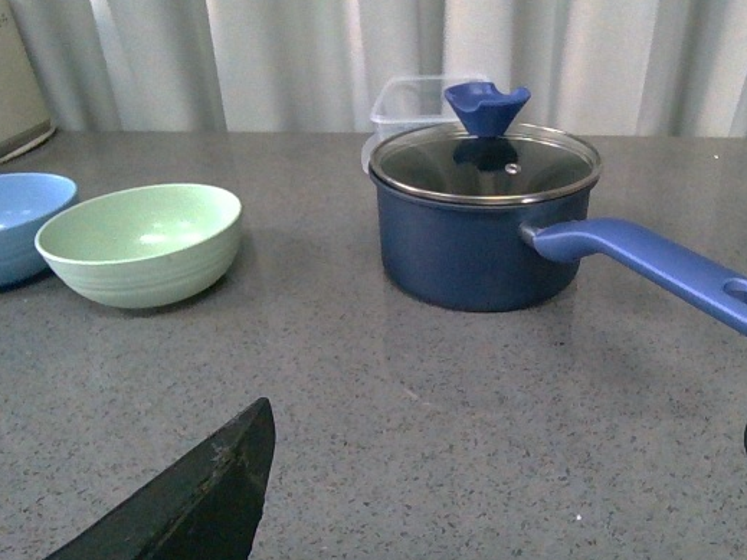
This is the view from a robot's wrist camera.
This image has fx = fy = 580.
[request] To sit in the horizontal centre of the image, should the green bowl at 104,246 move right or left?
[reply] right
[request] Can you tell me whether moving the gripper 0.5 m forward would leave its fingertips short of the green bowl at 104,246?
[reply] nope
